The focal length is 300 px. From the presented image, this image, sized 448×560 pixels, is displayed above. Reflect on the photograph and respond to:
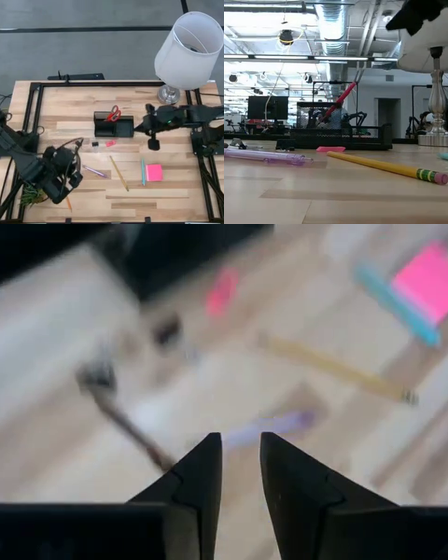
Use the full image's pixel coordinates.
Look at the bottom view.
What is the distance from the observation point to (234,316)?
1.095ft

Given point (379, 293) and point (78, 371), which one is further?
point (379, 293)

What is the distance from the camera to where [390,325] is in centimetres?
36.0

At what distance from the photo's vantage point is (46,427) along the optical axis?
10.90 inches

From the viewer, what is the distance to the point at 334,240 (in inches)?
15.01

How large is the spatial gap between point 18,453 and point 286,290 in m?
0.32

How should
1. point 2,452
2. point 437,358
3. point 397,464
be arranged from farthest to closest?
1. point 437,358
2. point 397,464
3. point 2,452

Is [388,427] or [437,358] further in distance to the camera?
[437,358]

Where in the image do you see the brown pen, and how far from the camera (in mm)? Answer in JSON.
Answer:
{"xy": [129, 429], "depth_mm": 287}

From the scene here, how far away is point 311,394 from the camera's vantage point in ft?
1.06

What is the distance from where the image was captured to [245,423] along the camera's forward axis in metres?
0.30

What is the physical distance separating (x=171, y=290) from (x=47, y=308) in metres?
0.13

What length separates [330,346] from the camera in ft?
1.12

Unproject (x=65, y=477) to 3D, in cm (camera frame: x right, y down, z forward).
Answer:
(-14.4, 7.7, 26.8)

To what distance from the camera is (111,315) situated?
31.5cm

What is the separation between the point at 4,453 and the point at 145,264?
0.23 m

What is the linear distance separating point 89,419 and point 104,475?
0.06 meters

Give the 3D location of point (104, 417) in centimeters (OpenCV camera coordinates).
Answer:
(-11.5, 2.5, 28.6)
